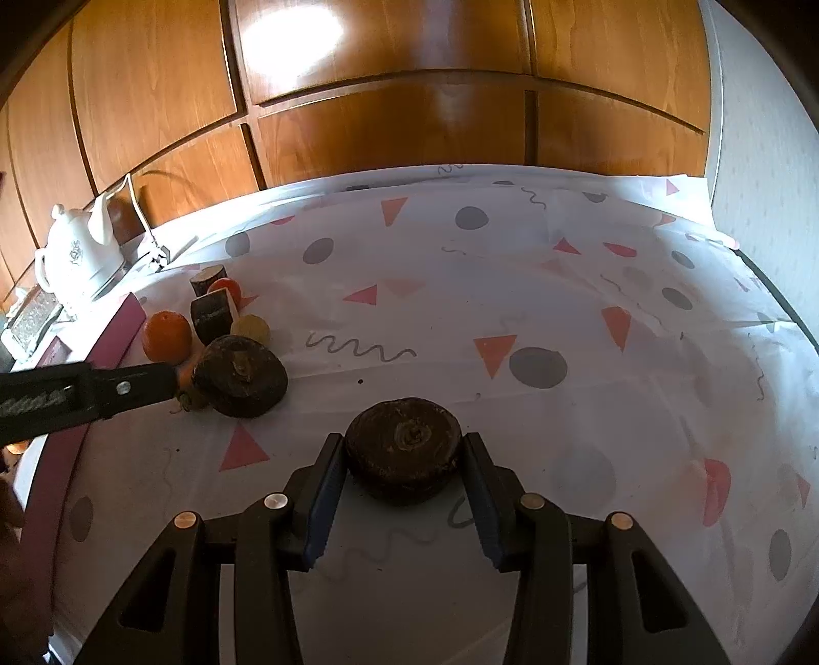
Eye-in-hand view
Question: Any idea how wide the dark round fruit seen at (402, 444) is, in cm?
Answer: 3.9 centimeters.

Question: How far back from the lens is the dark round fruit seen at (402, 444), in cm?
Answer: 10.6 centimeters.

